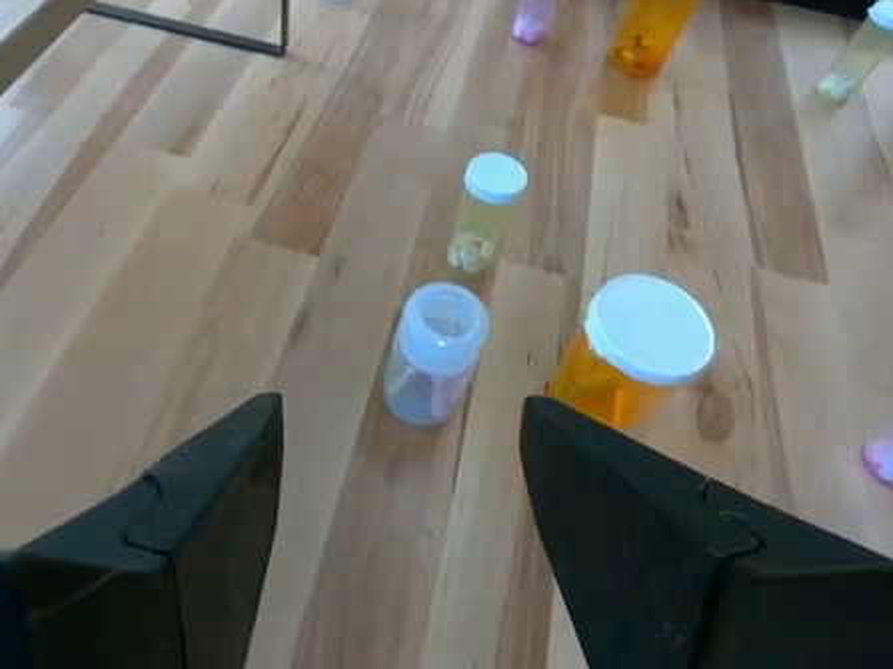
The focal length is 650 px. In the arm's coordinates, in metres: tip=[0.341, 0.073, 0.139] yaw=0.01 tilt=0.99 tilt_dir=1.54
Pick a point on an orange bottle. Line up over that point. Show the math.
Orange bottle: at (636, 352)
Spot straight below the gripper: (353, 624)
Offset right in the image ≈ 0.095 m
Offset up in the image ≈ 0.076 m
Image right, in the arm's axes = (cos(yaw), sin(yaw)) = (cos(0.01), sin(0.01)) = (1.000, 0.010)
Image up, in the arm's axes = (-sin(yaw), cos(yaw)) = (-0.010, 1.000)
Move = offset right × image right + offset up × image up = 0.095 × (1.000, 0.010) + 0.076 × (-0.010, 1.000) = (0.094, 0.077) m
New position = tip + move = (0.341, 0.073) + (0.094, 0.077) = (0.435, 0.150) m
Length of the move = √(0.094² + 0.077²) = 0.122 m
Already lined up (within 0.02 m)? 0.122 ≥ 0.02, so no
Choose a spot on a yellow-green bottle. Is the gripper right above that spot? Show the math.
Yellow-green bottle: at (490, 206)
Spot straight below the gripper: (353, 624)
Offset right in the image ≈ 0.056 m
Offset up in the image ≈ 0.159 m
Image right, in the arm's axes = (cos(yaw), sin(yaw)) = (cos(0.01), sin(0.01)) = (1.000, 0.010)
Image up, in the arm's axes = (-sin(yaw), cos(yaw)) = (-0.010, 1.000)
Move = offset right × image right + offset up × image up = 0.056 × (1.000, 0.010) + 0.159 × (-0.010, 1.000) = (0.054, 0.160) m
New position = tip + move = (0.341, 0.073) + (0.054, 0.160) = (0.395, 0.233) m
Length of the move = √(0.054² + 0.160²) = 0.169 m
Lined up (within 0.02 m)? 0.169 ≥ 0.02, so no
